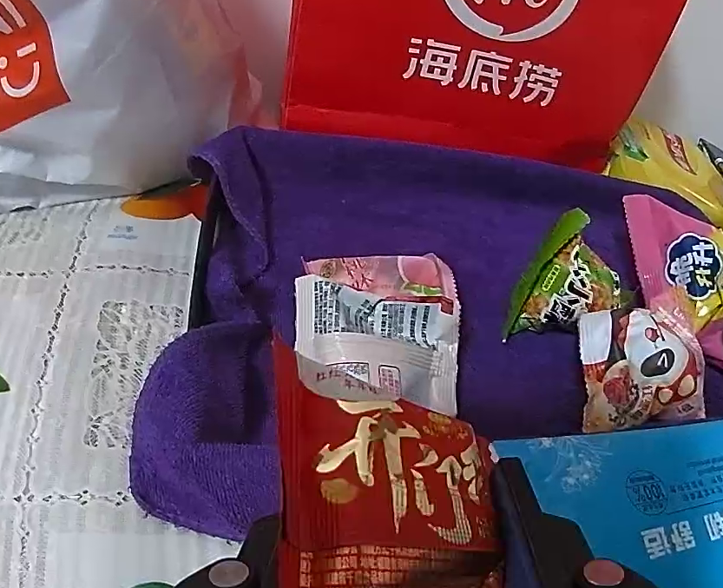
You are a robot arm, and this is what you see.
[request] Is distance camera to the spot at (423, 240) smaller than 60 cm?
1. No 2. Yes
[reply] 2
[request] Quick check: how far is the spot at (251, 335) from the spot at (680, 150)?
1. 279.2 cm 2. 77.8 cm 3. 41.1 cm 4. 147.4 cm
[reply] 3
[request] What is the depth value of the spot at (348, 351)?
1. 19.9 cm 2. 10.3 cm
[reply] 1
[request] Estimate how far from the lens the spot at (627, 128) is.
1. 61.2 cm 2. 97.1 cm 3. 154.2 cm 4. 38.5 cm
[reply] 4
[request] Between the spot at (377, 29) and the spot at (680, 150), which is further from where the shot was taken?
1. the spot at (680, 150) 2. the spot at (377, 29)
[reply] 1
